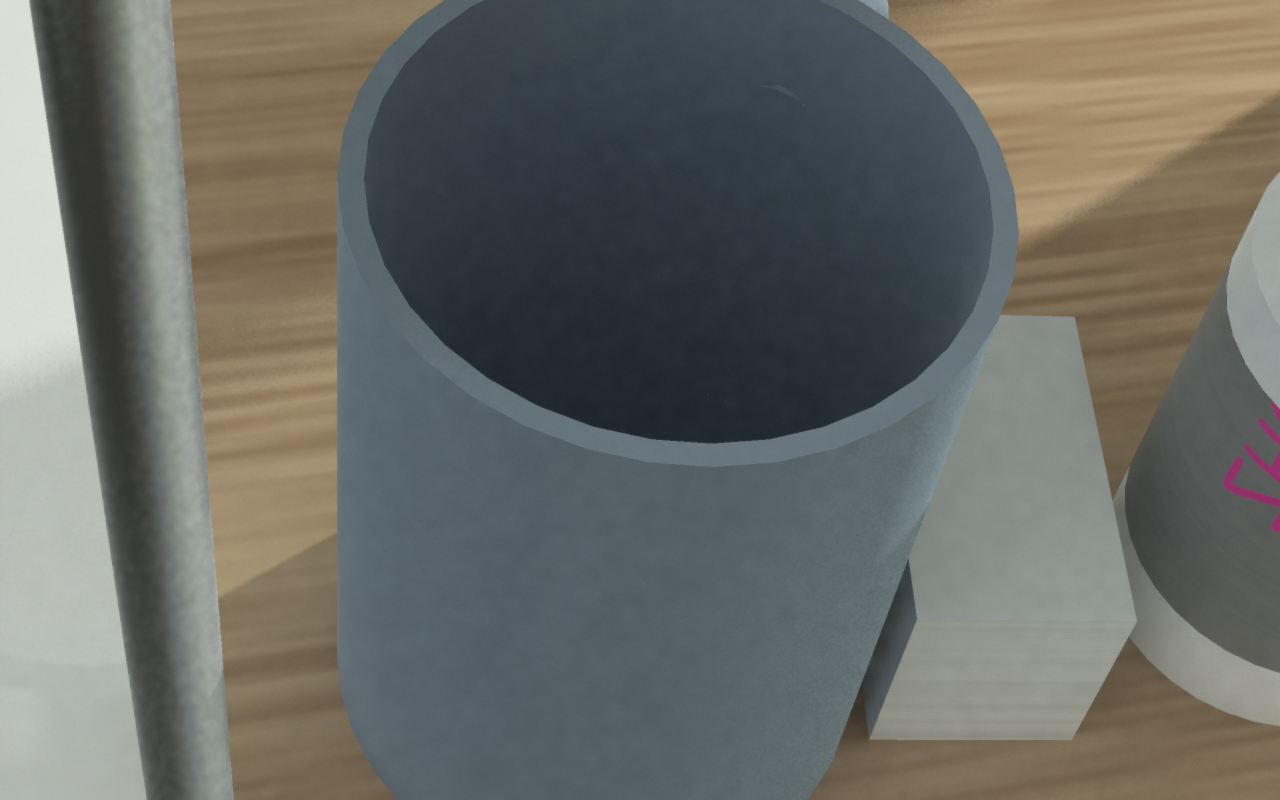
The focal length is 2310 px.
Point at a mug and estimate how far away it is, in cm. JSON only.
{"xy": [654, 305], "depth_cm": 34.4}
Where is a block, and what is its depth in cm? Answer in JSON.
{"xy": [1009, 561], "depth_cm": 32.9}
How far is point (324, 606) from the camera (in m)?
0.35
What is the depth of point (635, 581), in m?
0.26
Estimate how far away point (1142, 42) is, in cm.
44.7
